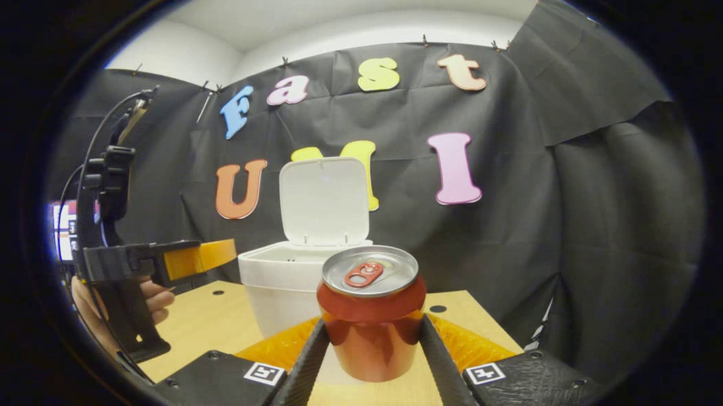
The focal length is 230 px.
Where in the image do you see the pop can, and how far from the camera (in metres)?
(372,314), 0.090 metres

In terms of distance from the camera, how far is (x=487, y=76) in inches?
28.14

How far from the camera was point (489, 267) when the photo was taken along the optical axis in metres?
0.67

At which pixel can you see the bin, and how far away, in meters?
(277,283), 0.264 meters

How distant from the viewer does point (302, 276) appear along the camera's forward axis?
260mm

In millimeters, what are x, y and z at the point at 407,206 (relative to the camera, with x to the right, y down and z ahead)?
(166, 11, 769)

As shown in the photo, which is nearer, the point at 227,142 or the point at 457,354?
the point at 457,354

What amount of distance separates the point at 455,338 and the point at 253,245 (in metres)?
0.94

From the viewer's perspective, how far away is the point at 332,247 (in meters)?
0.45

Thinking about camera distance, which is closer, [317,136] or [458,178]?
[458,178]

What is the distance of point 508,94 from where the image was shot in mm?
682

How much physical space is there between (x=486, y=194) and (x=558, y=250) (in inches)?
16.35

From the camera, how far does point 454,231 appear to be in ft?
2.34

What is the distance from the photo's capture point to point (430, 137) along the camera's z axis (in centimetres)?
77.1

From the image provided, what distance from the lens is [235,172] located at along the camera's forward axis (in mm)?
940

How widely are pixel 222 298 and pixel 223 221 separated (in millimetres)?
414

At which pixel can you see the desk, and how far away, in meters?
(208, 324), 0.449 meters

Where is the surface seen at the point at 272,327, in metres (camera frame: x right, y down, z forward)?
(-0.144, 0.215, 0.268)

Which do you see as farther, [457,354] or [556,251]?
[556,251]

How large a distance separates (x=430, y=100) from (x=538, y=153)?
50.7 cm
